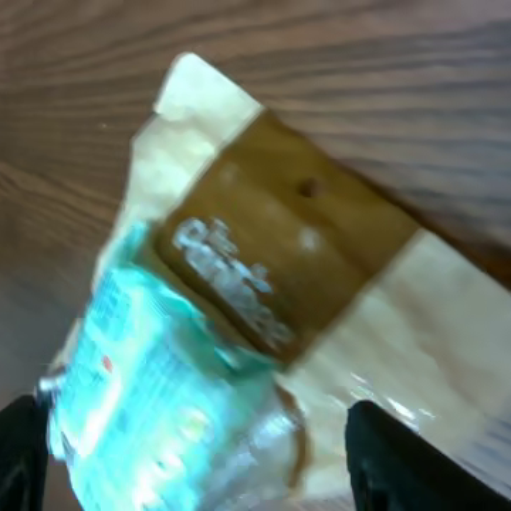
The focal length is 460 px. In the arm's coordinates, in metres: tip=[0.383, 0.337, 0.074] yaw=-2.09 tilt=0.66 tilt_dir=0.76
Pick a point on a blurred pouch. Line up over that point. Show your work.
Blurred pouch: pixel (257, 312)
Where the gripper would land: (318, 336)
Gap right in the picture ≈ -0.019 m
Gap up in the picture ≈ 0.004 m
Picture right, in the arm's axes = (cos(yaw), sin(yaw)) = (cos(-2.09), sin(-2.09)) = (-0.496, -0.868)
Picture up, in the arm's axes = (-sin(yaw), cos(yaw)) = (0.868, -0.496)
Move = gap right × picture right + gap up × picture up = -0.019 × (-0.496, -0.868) + 0.004 × (0.868, -0.496) = (0.013, 0.015) m
Goal = tip + move = (0.383, 0.337) + (0.013, 0.015) = (0.396, 0.352) m
Distance to move = √(0.013² + 0.015²) = 0.01985 m
Already lined up (within 0.02 m)? 0.01985 < 0.02, so yes
